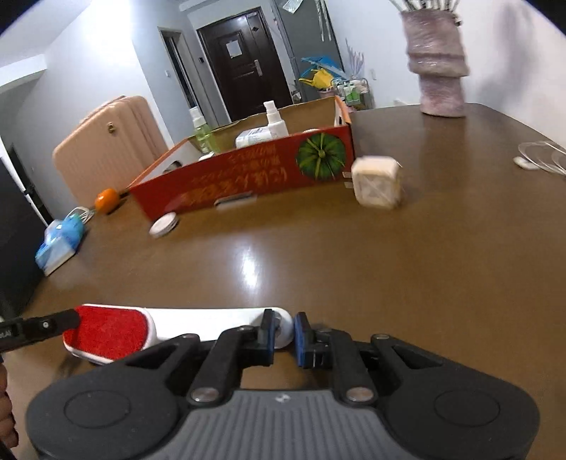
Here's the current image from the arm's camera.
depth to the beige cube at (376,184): 0.23 metres
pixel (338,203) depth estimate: 0.27 metres
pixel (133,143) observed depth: 0.51 metres
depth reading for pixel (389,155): 0.33 metres
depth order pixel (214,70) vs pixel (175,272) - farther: pixel (214,70)
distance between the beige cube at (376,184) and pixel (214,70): 4.87 metres
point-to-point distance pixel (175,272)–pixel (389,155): 0.32 metres
